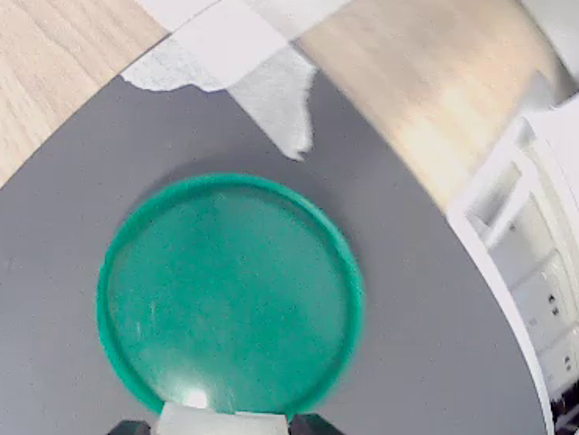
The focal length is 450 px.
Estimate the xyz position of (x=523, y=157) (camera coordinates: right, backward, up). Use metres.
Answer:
(0.114, -0.172, 0.027)

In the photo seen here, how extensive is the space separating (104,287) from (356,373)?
0.296ft

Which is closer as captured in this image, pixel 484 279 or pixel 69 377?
pixel 69 377

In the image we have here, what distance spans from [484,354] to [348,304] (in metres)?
0.073

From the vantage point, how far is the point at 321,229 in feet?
0.467

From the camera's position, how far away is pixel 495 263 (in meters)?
0.162

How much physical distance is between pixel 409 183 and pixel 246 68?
0.231ft

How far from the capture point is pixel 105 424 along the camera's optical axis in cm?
13.0

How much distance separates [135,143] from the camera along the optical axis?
0.140 m

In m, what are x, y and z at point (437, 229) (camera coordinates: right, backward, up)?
(0.055, -0.153, -0.005)

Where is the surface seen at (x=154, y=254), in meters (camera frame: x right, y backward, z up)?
(-0.042, -0.136, -0.012)

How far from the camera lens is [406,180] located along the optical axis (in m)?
0.153

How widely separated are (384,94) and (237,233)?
7.4 cm

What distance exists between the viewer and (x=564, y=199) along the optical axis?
0.179 metres

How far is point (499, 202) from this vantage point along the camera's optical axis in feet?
0.539

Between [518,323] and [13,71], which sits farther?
[518,323]

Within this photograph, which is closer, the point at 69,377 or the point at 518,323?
the point at 69,377

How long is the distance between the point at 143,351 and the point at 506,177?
0.159 meters

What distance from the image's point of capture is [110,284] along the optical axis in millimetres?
133

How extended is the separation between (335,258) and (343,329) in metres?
0.024

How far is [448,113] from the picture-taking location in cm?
16.0
